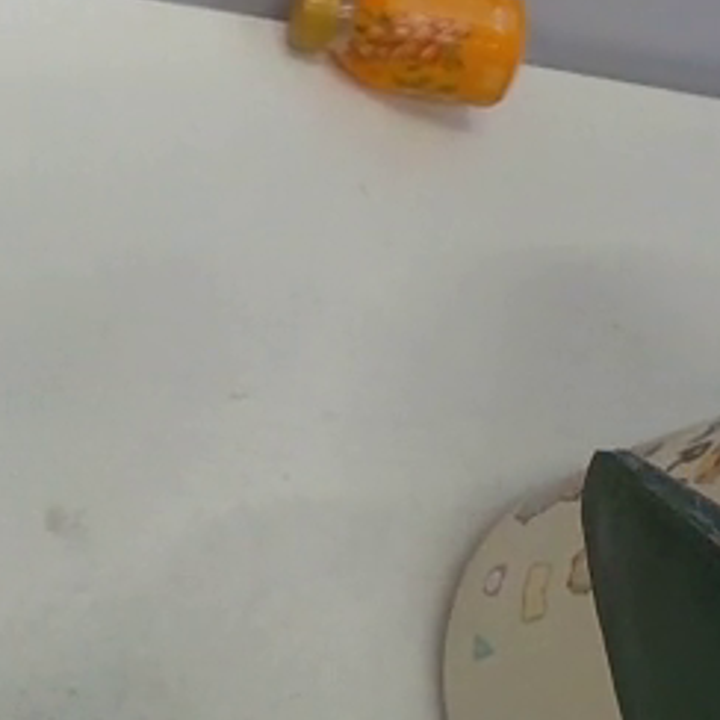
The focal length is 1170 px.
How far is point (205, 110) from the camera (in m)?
0.58
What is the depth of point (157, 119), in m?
0.56
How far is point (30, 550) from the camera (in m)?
0.47
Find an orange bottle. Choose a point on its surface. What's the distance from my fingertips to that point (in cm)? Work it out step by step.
Where the fingertips would meet: pixel (267, 471), depth ≈ 14.9 cm
Orange bottle: pixel (414, 30), depth ≈ 58.6 cm
Forward = object depth - fingertip depth = 58.6 - 14.9 = 43.7 cm
Right of the fingertips ≈ 5.9 cm
Down from the fingertips ≈ -17.2 cm
Total distance = √(forward² + right² + down²) = √(43.7² + 5.9² + (-17.2)²) = 47.3 cm
